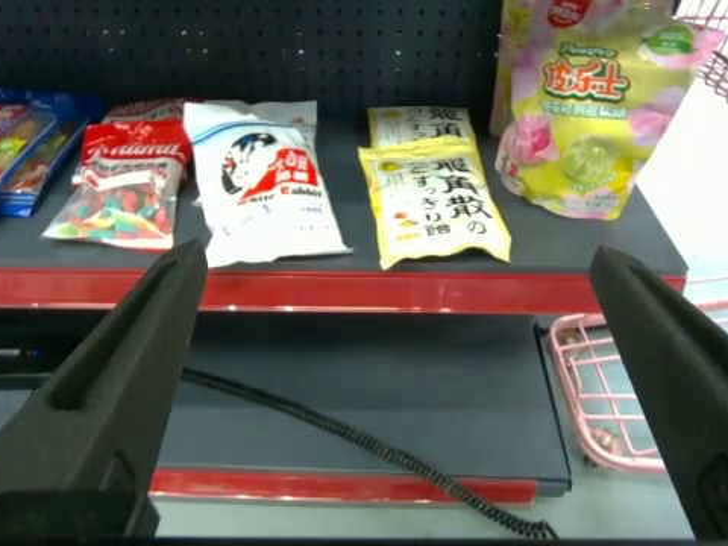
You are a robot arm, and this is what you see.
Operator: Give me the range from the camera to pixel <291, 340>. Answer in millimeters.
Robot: Around 844 mm.
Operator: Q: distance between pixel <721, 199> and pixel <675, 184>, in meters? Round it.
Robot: Somewhere around 0.11 m.
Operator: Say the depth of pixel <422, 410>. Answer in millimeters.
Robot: 758 mm or so.
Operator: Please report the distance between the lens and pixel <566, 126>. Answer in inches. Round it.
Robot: Roughly 18 in.
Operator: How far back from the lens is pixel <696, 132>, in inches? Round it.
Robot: Maybe 57 in.
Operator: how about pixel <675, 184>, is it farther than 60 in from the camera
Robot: no
